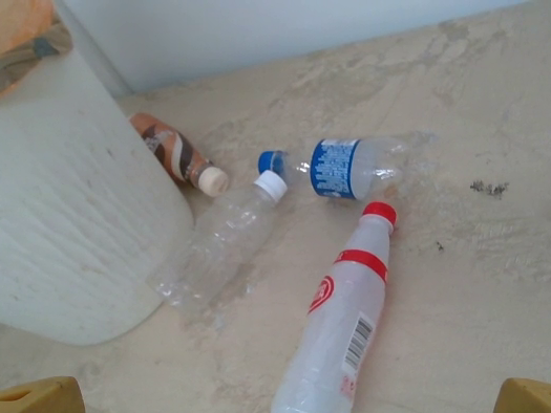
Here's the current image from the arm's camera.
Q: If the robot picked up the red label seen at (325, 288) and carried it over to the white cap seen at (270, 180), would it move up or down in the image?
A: up
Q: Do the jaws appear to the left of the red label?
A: Yep
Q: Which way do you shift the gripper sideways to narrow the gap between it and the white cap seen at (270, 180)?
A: left
